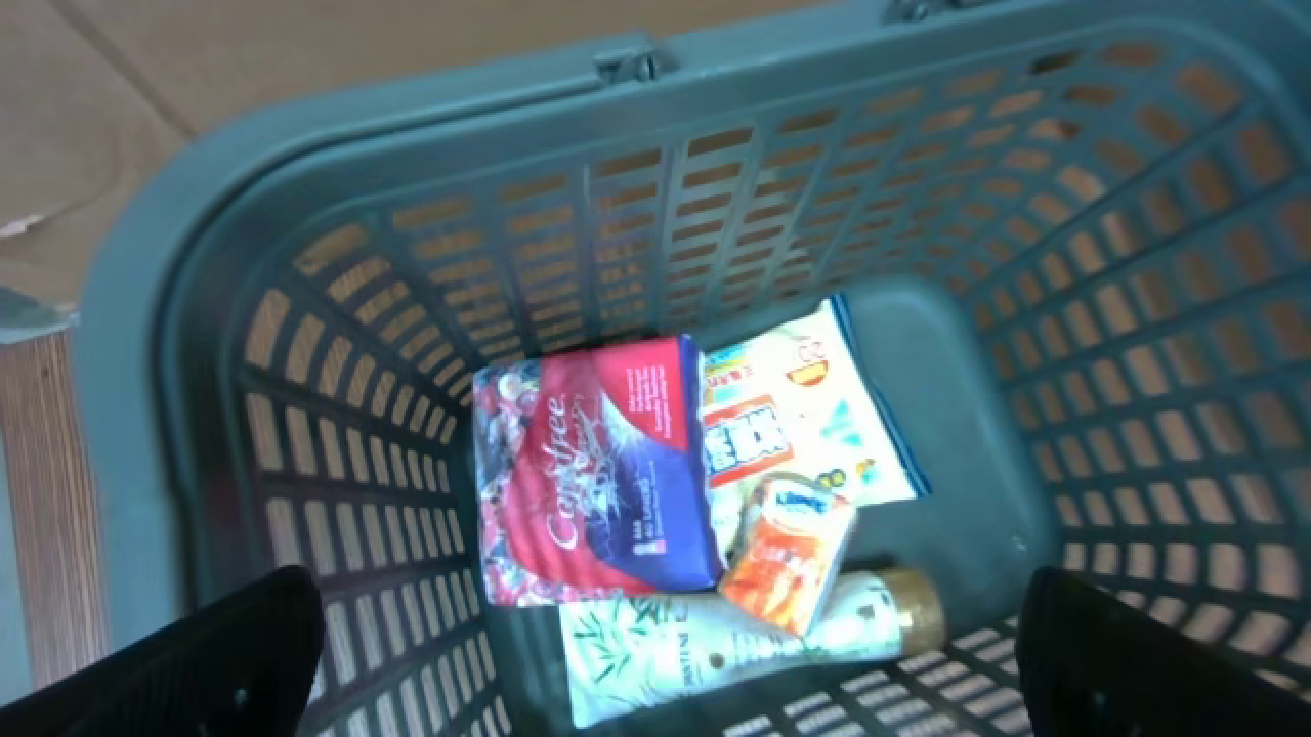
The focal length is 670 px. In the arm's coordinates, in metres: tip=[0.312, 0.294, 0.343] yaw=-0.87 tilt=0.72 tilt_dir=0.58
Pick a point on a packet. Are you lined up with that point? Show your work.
Packet: pixel (595, 512)
Where the gripper would land if it went straight down: (598, 564)
Offset right in the picture: about -0.004 m
Offset up in the picture: about 0.025 m
Picture right, in the arm's axes = (cos(yaw), sin(yaw)) = (cos(-0.87), sin(-0.87)) = (0.645, -0.764)
Picture up, in the arm's axes = (-sin(yaw), cos(yaw)) = (0.764, 0.645)
Move = offset right * picture right + offset up * picture up = -0.004 * (0.645, -0.764) + 0.025 * (0.764, 0.645) = (0.017, 0.019) m
New position = tip + move = (0.312, 0.294) + (0.017, 0.019) = (0.329, 0.313) m
Distance to move = sqrt(0.017^2 + 0.019^2) = 0.025 m
Lined up (within 0.02 m)? 0.025 >= 0.02, so no
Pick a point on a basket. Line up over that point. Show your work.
Basket: pixel (1012, 166)
Where the gripper would land if it went straight down: (598, 564)
Offset right in the picture: about 0.204 m
Offset up in the picture: about 0.200 m
Picture right, in the arm's axes = (cos(yaw), sin(yaw)) = (cos(-0.87), sin(-0.87)) = (0.645, -0.764)
Picture up, in the arm's axes = (-sin(yaw), cos(yaw)) = (0.764, 0.645)
Move = offset right * picture right + offset up * picture up = 0.204 * (0.645, -0.764) + 0.200 * (0.764, 0.645) = (0.284, -0.027) m
New position = tip + move = (0.312, 0.294) + (0.284, -0.027) = (0.596, 0.267) m
Distance to move = sqrt(0.284^2 + (-0.027)^2) = 0.285 m
Lined up already (within 0.02 m)? 0.285 >= 0.02, so no
